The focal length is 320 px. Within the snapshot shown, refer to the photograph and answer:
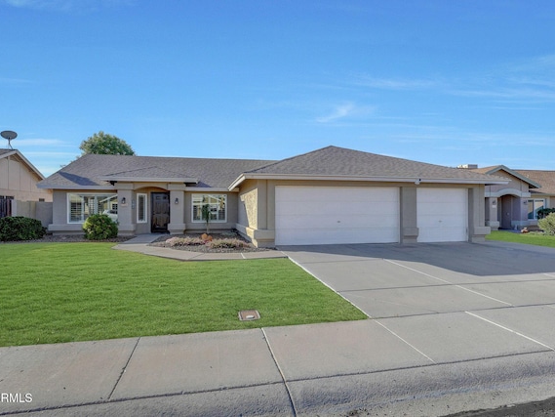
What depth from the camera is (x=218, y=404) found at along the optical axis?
2867 mm

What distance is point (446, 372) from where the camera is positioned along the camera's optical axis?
3445 millimetres

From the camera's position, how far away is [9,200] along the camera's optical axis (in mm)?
16520

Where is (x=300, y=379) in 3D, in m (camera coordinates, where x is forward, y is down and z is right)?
(3.24, 1.71, 0.23)

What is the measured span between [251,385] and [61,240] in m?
15.3

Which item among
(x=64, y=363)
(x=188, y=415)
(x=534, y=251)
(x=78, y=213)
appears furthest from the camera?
(x=78, y=213)

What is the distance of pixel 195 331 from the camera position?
4.35 m

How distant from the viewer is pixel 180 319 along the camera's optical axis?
15.6 ft

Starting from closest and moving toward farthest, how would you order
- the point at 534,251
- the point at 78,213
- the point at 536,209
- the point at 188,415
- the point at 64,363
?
1. the point at 188,415
2. the point at 64,363
3. the point at 534,251
4. the point at 78,213
5. the point at 536,209

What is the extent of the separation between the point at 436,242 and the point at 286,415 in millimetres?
13394

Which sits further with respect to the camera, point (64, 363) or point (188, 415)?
point (64, 363)

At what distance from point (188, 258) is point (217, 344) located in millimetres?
6051

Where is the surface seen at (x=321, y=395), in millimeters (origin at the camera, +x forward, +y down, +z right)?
(3039, 1747, 410)

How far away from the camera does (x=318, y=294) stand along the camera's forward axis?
611 cm

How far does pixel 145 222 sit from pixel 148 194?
5.05 feet

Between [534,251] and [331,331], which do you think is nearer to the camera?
[331,331]

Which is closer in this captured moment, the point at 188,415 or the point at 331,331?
the point at 188,415

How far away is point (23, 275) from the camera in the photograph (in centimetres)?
742

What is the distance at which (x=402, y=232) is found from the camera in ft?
45.2

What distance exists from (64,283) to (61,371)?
413cm

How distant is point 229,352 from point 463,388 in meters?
2.48

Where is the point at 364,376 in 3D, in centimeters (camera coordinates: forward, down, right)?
(333, 172, 89)

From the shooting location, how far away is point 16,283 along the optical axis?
21.9 ft
